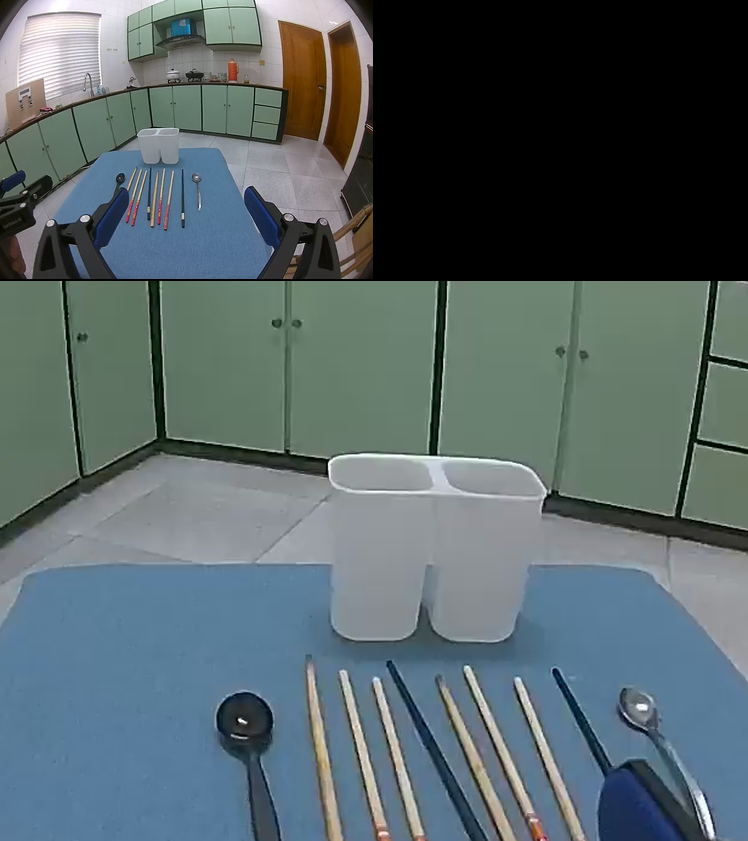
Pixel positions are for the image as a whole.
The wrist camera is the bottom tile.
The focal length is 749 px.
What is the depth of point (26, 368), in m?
1.81
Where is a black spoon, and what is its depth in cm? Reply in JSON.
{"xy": [254, 768], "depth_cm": 42.3}
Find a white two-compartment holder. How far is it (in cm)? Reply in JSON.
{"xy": [436, 549], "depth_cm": 52.1}
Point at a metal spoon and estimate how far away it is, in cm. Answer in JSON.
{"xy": [654, 730], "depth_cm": 44.1}
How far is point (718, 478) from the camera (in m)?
1.79
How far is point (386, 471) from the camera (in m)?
0.55
